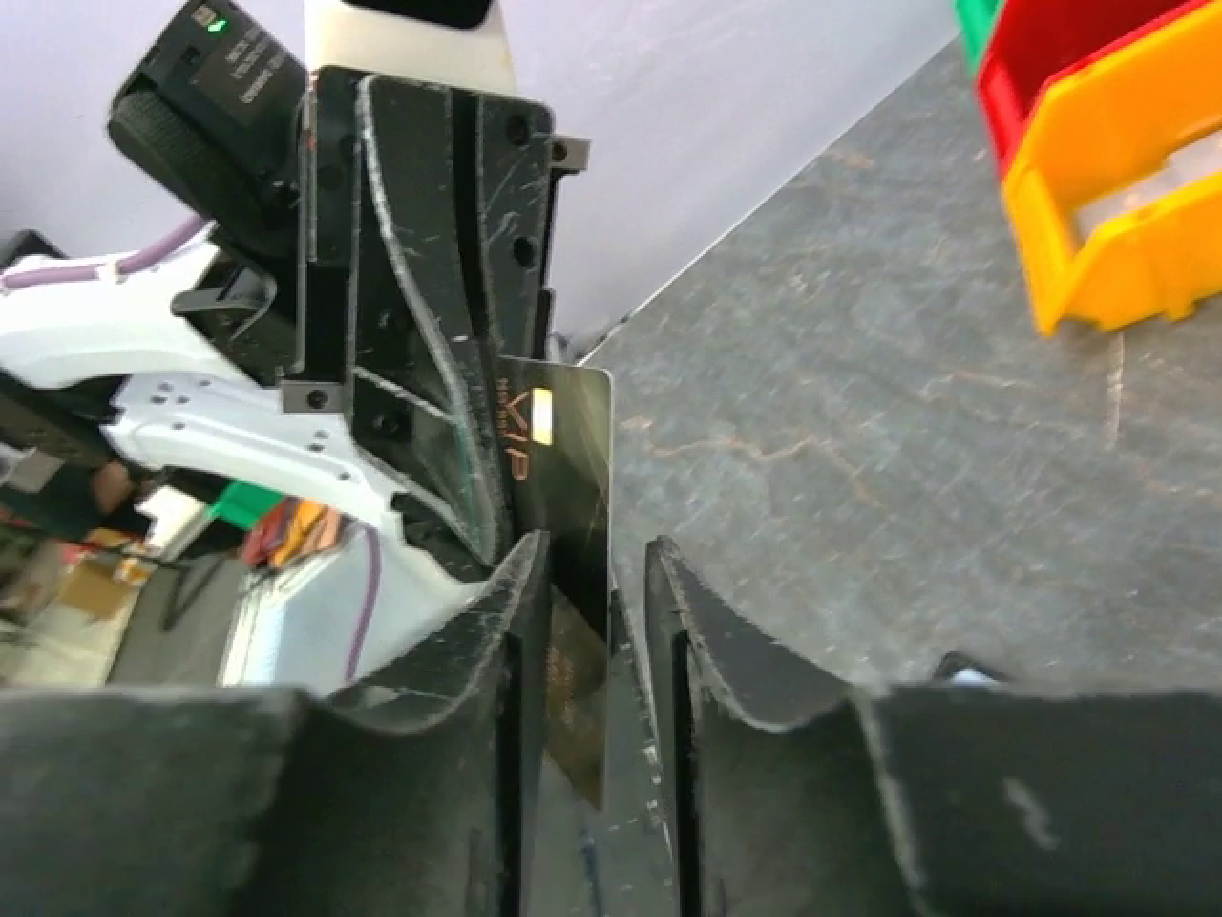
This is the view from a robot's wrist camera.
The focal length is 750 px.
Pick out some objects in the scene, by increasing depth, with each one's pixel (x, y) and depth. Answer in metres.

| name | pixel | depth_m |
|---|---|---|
| small black object | [955, 665] | 0.353 |
| yellow plastic bin | [1112, 191] | 0.425 |
| cardboard box | [90, 587] | 3.925 |

